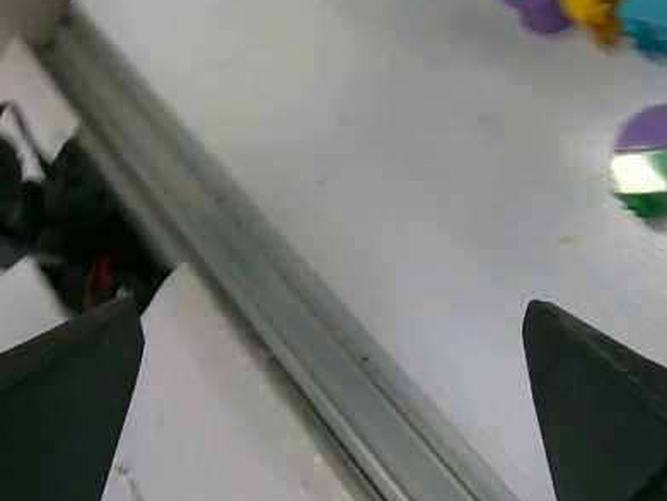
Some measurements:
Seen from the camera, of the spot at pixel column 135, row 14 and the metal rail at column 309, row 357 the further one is the spot at pixel column 135, row 14.
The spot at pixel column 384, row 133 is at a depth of 39.5 centimetres.
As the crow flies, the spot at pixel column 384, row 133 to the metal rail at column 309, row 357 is 14.2 centimetres.
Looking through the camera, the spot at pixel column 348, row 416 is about 38.6 centimetres away.
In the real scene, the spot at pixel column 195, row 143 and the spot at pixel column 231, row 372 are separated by 17.9 centimetres, point to point.
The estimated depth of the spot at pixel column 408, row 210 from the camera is 37.7 centimetres.
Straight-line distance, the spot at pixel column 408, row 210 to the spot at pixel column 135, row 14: 35.5 centimetres.
